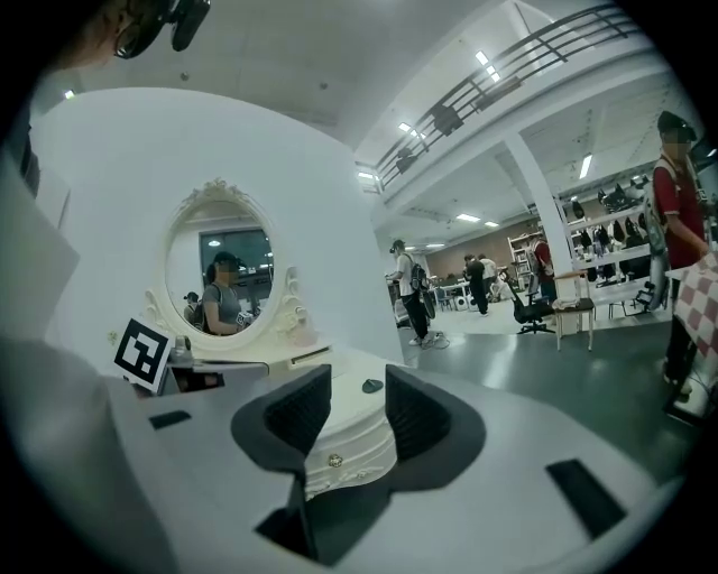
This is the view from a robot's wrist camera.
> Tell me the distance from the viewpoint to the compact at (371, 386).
37.3 cm
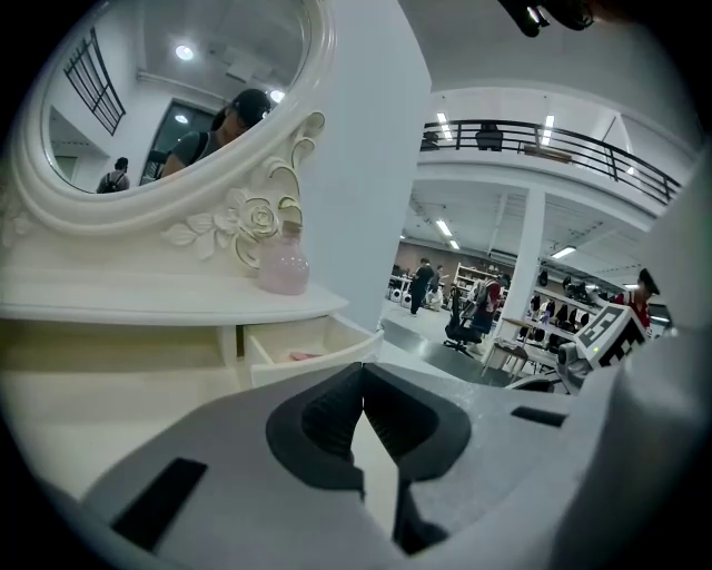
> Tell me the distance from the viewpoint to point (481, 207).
262.0 cm
